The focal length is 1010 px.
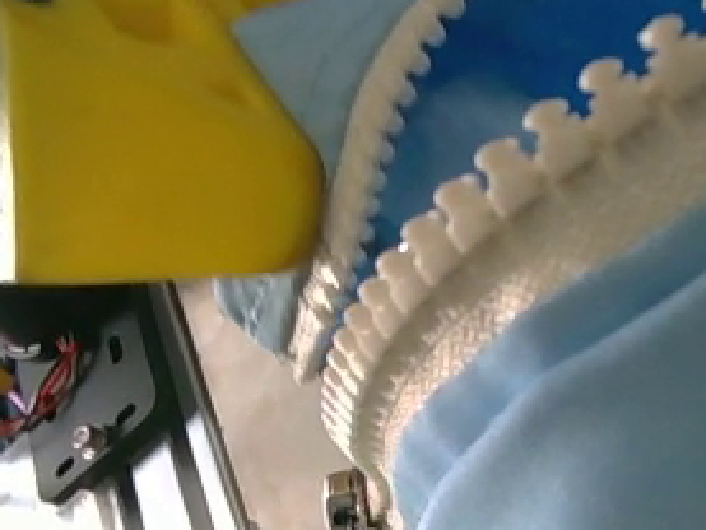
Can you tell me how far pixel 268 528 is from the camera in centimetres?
34.9

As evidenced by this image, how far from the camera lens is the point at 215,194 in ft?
0.386

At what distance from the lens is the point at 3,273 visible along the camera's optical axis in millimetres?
129

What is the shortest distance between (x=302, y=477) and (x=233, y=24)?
246 millimetres

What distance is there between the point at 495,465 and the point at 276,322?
71 mm

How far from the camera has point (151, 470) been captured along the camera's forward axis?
0.401 metres

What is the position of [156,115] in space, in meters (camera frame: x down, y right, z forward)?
(-0.016, -0.021, 0.114)

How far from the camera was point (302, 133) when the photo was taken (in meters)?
0.117

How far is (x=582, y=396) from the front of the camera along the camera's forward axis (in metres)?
0.057

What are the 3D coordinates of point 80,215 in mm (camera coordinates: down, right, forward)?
(-5, -30, 121)

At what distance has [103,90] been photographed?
114 mm

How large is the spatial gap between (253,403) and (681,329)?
334mm

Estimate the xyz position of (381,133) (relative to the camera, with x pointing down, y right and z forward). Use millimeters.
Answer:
(-14, 3, 110)

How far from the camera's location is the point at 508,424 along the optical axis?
6.0 centimetres

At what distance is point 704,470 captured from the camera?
54 millimetres

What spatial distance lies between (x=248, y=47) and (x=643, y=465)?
0.272 feet

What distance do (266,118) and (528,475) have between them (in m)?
0.067
